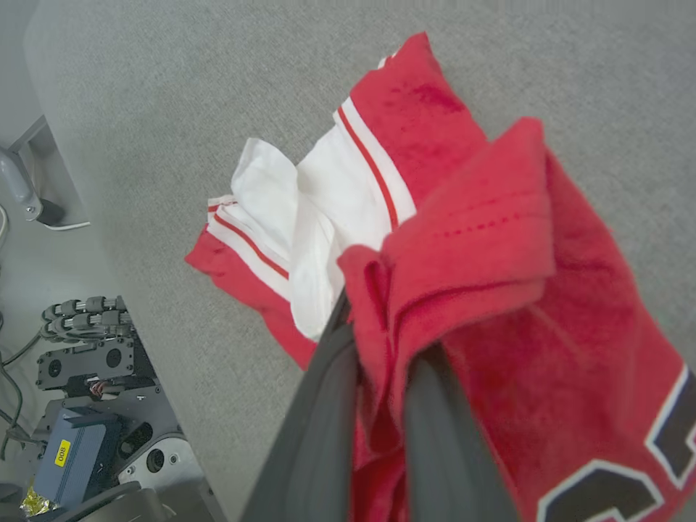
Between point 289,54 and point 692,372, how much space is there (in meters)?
0.30

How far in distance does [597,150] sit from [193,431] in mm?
287

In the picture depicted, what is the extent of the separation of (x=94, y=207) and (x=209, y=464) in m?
0.22

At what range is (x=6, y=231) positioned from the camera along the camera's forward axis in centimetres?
87.8

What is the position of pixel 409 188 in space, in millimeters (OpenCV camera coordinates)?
(32, -38, 182)

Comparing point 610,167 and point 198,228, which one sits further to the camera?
point 198,228

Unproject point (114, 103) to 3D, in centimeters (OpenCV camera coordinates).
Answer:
(-20.0, -13.5, 31.1)

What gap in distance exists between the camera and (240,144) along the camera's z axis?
24.8cm

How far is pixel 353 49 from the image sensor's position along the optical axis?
0.24 meters

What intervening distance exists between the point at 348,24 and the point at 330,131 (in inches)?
3.77

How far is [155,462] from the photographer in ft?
1.45

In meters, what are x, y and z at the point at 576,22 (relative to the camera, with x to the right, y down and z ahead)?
(0.139, -0.146, 0.199)

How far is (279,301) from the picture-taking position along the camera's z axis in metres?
0.20

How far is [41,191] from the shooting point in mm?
836

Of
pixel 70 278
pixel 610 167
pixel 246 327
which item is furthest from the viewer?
pixel 70 278

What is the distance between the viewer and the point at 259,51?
0.861ft

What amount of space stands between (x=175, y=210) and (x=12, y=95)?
821 mm

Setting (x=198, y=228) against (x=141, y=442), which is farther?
(x=141, y=442)

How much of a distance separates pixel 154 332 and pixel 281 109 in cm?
17.6

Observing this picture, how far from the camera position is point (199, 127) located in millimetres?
265

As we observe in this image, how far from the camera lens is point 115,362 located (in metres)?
0.49

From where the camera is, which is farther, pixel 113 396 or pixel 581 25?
pixel 113 396

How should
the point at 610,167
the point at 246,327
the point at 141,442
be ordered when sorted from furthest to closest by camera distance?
1. the point at 141,442
2. the point at 246,327
3. the point at 610,167
